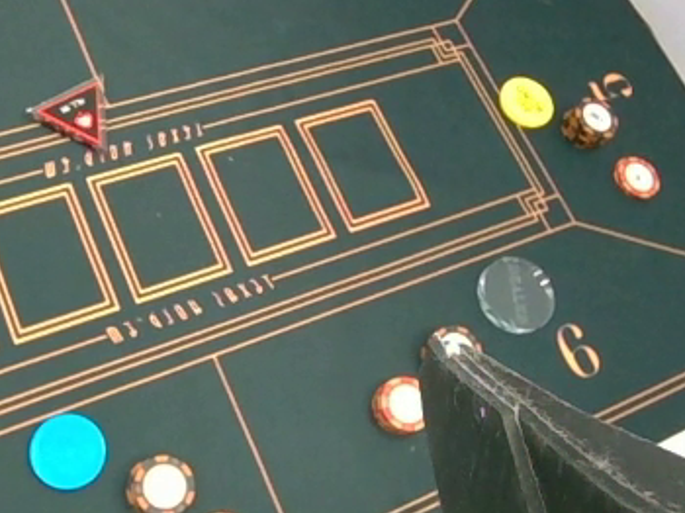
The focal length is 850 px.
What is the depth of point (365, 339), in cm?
65.0
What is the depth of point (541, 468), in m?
0.100
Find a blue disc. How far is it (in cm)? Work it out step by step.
Position in the image: (69, 447)
Edge pixels: (30, 452), (106, 452)
Apparent size = 106 - 30 = 76 px
True size: about 5.1 cm
Depth = focal length * true size / apparent size = 850 * 5.1 / 76 = 57.0 cm
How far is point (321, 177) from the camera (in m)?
0.698
